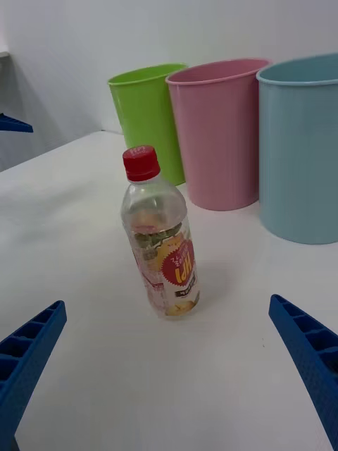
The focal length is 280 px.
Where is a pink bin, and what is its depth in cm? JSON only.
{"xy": [218, 130], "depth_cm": 41.6}
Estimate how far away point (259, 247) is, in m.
0.42
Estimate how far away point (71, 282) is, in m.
0.43
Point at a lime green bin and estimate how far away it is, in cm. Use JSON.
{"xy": [148, 113], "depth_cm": 50.5}
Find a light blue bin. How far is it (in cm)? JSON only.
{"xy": [301, 144], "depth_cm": 32.7}
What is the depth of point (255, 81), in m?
0.38
